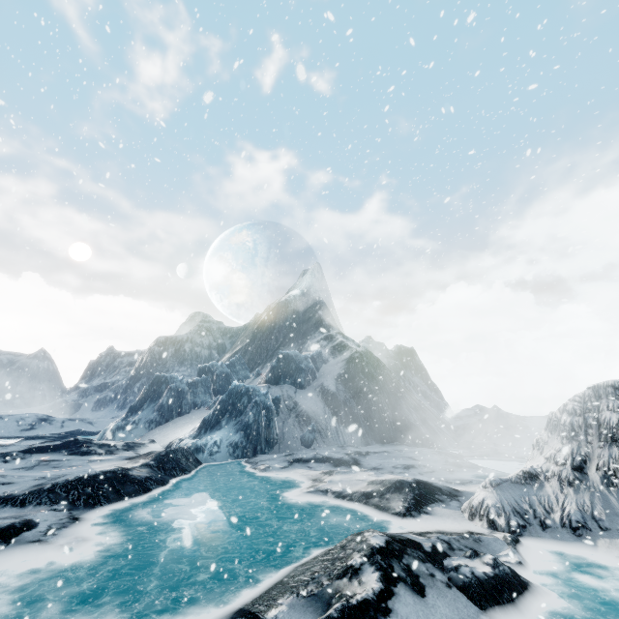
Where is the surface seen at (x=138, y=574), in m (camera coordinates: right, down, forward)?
(-4.24, 6.58, 7.70)

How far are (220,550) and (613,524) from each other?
11.5 meters

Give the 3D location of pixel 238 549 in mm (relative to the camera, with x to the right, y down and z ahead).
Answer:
(-2064, 6977, 8984)

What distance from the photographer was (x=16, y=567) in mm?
7637

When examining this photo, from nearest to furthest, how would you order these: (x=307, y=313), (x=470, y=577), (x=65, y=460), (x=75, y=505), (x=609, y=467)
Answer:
(x=470, y=577)
(x=609, y=467)
(x=75, y=505)
(x=65, y=460)
(x=307, y=313)

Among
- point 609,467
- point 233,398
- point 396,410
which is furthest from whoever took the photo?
point 396,410

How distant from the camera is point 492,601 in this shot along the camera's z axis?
6.01 meters

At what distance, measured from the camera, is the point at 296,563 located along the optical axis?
7.82m

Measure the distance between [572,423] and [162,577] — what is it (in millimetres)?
14690

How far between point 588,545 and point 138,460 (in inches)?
800

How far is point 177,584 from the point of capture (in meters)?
7.22

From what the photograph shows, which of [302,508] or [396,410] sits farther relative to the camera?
[396,410]

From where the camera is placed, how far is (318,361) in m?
39.7

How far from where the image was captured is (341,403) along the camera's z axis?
1251 inches

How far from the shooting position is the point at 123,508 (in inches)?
480

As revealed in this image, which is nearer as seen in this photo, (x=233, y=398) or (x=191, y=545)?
(x=191, y=545)

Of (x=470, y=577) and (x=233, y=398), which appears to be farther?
(x=233, y=398)

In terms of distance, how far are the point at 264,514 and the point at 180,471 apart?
8.18 m

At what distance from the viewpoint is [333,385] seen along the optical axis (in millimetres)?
34094

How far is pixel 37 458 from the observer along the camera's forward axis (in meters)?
19.6

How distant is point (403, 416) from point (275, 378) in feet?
47.2

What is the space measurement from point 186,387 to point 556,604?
3784cm

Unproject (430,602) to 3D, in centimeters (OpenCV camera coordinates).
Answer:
(221, 533, 564)
